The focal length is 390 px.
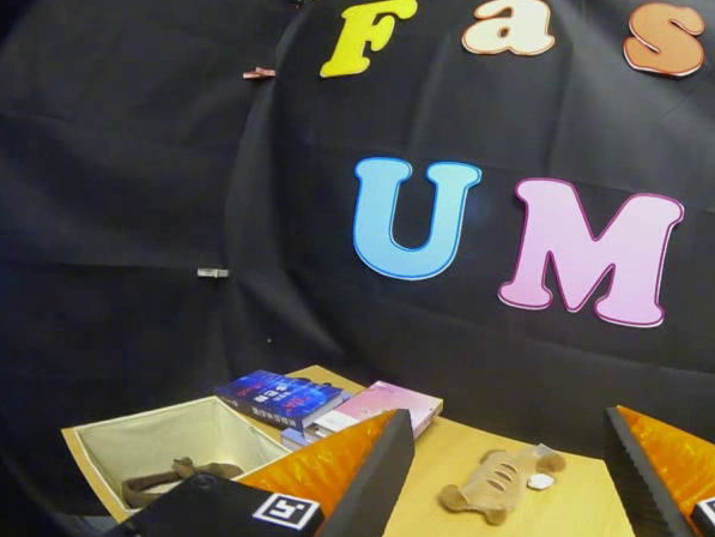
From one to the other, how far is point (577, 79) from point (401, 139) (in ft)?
1.526

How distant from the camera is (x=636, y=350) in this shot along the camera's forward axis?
629mm

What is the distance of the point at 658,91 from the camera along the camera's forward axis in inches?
22.76

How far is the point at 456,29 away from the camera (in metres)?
0.865

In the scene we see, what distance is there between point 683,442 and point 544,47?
986 mm

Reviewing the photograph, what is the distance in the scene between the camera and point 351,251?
41.72 inches

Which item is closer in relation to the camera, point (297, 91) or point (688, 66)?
point (688, 66)

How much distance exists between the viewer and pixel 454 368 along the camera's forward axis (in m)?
0.880

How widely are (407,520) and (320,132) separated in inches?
44.54

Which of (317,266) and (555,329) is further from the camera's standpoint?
(317,266)

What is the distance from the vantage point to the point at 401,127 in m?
0.960

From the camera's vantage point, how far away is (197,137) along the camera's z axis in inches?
47.12

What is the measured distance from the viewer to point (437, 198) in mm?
888

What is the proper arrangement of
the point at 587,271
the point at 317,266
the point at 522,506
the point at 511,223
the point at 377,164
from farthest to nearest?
the point at 317,266 > the point at 377,164 > the point at 511,223 > the point at 587,271 > the point at 522,506

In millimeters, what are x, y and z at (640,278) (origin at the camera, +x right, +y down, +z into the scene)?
(543, 27, 622)

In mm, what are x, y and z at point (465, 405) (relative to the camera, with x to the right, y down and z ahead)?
(234, 379, 867)

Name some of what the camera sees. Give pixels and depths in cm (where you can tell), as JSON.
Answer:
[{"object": "beige fabric storage box", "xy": [152, 436]}, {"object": "tan shoe", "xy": [491, 484], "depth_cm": 50.1}, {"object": "pink book", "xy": [388, 403]}, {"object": "blue book", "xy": [280, 397], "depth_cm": 79.7}, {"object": "brownish shoe", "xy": [176, 476]}]

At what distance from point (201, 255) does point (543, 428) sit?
1165mm
